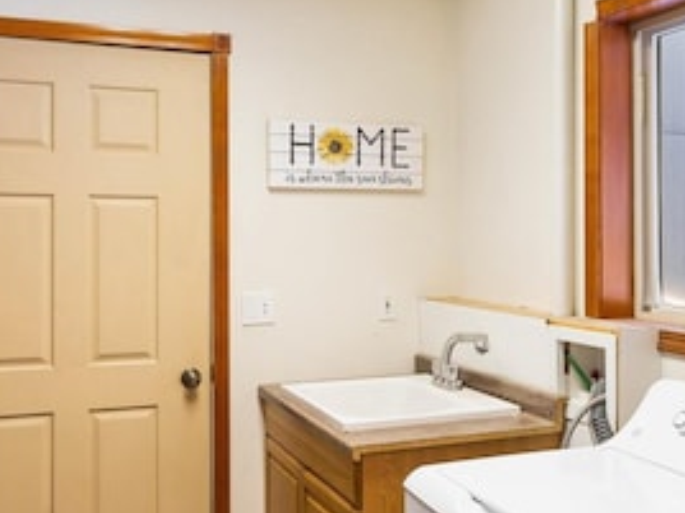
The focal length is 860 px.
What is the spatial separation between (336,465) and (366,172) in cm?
120

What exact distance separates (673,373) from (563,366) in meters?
0.32

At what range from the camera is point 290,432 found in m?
2.75

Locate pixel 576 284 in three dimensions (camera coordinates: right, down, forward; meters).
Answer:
(0.71, 0.09, 2.58)

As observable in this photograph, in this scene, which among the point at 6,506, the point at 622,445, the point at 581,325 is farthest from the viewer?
the point at 6,506

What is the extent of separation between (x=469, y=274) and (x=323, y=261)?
56 centimetres

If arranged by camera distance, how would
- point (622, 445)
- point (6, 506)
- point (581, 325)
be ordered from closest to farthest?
point (622, 445)
point (581, 325)
point (6, 506)

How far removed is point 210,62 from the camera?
2980mm

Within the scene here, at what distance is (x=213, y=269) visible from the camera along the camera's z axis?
300 cm

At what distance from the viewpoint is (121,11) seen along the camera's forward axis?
2.89 m

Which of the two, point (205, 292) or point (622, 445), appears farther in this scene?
point (205, 292)

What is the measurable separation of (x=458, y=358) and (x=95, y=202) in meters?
1.32

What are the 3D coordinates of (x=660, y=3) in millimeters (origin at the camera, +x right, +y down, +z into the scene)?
(852, -676, 2252)

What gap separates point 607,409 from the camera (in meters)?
2.20

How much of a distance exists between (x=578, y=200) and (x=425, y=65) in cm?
97

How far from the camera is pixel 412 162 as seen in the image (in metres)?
3.23

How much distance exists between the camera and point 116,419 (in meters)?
2.90

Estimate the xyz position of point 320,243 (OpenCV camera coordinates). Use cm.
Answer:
(-7, -5, 312)

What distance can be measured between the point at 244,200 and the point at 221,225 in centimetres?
12

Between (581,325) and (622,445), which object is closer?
(622,445)

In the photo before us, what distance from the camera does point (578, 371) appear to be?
2407mm

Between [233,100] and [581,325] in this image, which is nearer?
[581,325]

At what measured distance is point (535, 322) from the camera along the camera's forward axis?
2522 millimetres
